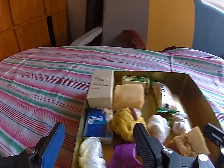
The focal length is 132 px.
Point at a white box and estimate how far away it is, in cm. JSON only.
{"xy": [102, 87], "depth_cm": 28.0}
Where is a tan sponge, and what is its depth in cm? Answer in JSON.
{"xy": [190, 143], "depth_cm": 17.0}
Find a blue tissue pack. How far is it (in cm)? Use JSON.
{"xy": [96, 125], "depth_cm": 23.6}
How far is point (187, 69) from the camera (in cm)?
42.9
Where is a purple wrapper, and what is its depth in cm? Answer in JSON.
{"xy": [124, 156], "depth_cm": 17.6}
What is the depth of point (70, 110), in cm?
31.1
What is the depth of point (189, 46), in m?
0.80
